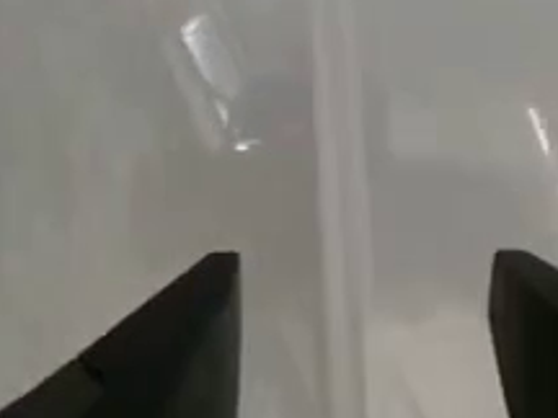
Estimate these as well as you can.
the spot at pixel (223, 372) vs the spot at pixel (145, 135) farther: the spot at pixel (145, 135)
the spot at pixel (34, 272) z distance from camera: 10 inches
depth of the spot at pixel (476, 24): 9 inches
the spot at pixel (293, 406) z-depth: 10 inches
